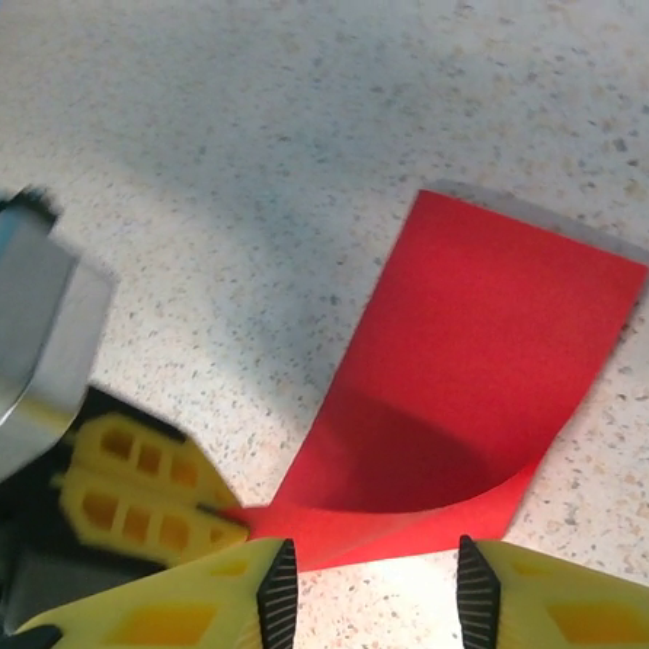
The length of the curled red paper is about 0.149 m.
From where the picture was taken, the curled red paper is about 0.204 m away.
